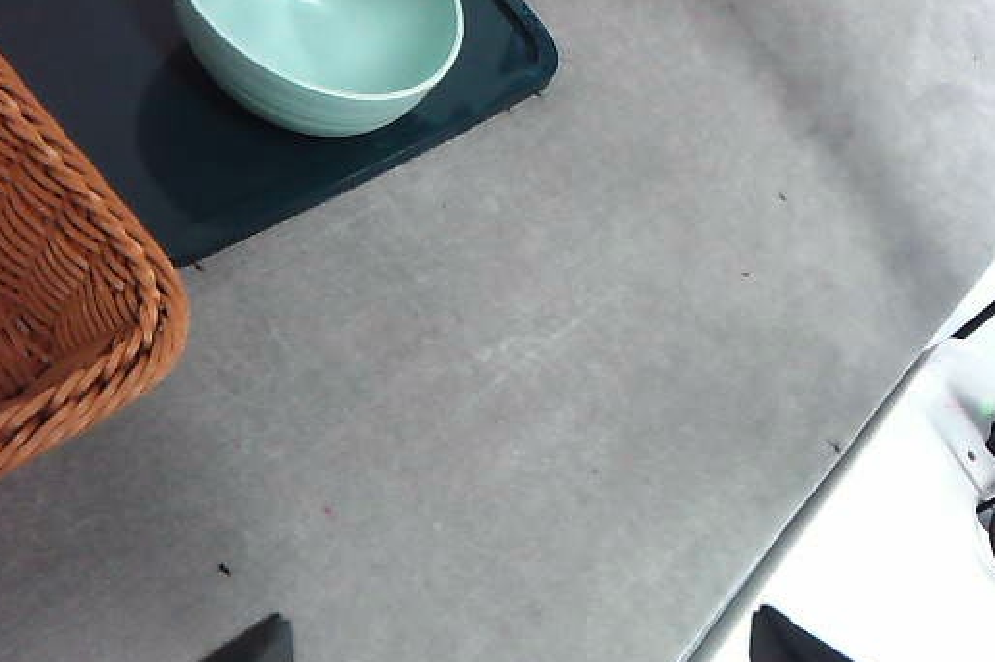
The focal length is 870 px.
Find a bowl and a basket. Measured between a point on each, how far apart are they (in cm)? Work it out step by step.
Bowl: pixel (324, 47), depth ≈ 41.5 cm
Basket: pixel (41, 308), depth ≈ 29.7 cm
Gap in the image plane ≈ 15.5 cm
Depth gap = 41.5 − 29.7 = 11.8 cm
Distance = √(gap in the image plane² + depth gap²) = √(15.5² + 11.8²) = 19.5 cm
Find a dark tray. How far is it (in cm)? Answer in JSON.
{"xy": [208, 174], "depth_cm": 36.3}
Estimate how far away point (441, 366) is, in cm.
38.2
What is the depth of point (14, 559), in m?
0.285
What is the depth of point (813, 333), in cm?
49.9
